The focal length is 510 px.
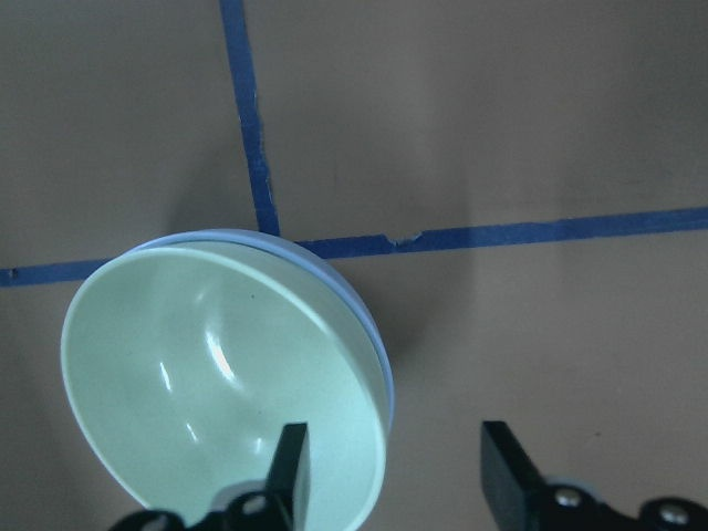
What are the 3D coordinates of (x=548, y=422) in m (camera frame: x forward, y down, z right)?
(0.255, 0.080, 0.094)

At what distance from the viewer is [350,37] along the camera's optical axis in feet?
0.68

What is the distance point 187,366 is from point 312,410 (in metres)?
0.06

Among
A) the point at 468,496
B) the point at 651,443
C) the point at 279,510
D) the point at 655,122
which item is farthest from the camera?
the point at 468,496

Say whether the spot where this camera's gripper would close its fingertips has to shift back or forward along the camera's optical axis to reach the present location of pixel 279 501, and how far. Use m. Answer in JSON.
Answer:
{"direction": "back", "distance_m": 0.049}

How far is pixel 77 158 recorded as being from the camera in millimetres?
234

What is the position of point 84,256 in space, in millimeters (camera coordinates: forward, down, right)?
(250, -3, -135)

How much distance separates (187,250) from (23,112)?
0.13 meters

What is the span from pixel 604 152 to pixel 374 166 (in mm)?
95

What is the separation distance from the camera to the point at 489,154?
0.707 ft

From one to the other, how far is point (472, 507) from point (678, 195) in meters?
0.19

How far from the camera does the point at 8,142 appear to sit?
0.23 m

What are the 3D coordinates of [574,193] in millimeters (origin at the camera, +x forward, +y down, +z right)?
(217, -29, 91)

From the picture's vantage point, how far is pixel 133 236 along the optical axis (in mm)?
244

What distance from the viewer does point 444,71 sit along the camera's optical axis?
207 mm

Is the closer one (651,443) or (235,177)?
(235,177)

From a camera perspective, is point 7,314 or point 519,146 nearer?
point 519,146

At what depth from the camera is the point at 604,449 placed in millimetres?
257

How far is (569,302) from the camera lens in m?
0.23

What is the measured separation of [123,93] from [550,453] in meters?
0.27

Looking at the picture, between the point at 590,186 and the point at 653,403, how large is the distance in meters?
0.11

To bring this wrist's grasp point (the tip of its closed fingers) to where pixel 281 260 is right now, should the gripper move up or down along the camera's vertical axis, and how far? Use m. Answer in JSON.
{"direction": "up", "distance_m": 0.061}

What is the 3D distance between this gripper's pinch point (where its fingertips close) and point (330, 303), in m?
0.06

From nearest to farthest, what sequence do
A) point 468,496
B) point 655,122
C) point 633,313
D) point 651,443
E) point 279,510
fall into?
point 279,510
point 655,122
point 633,313
point 651,443
point 468,496

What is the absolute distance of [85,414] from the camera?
0.705ft

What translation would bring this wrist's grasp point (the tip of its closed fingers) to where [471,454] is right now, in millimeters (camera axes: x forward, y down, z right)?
(106, 40, 47)

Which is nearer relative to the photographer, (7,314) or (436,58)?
(436,58)
